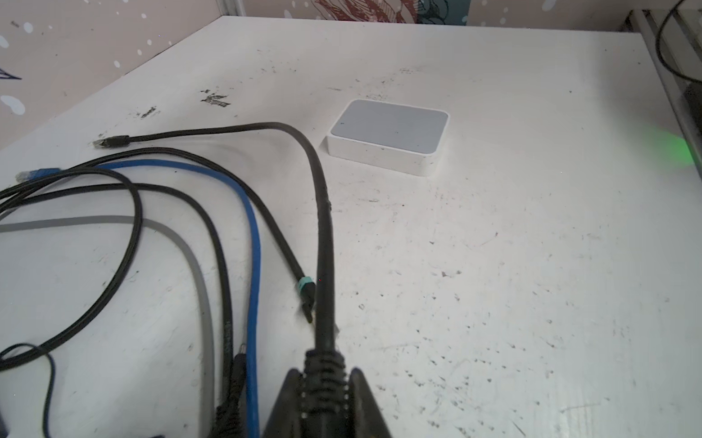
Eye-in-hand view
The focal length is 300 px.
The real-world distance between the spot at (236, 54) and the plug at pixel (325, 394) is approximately 21 inches.
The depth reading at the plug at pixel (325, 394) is 3 inches.
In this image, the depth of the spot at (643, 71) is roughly 14 inches.
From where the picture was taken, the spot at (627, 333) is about 7 inches away.
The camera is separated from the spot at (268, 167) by 12 inches.
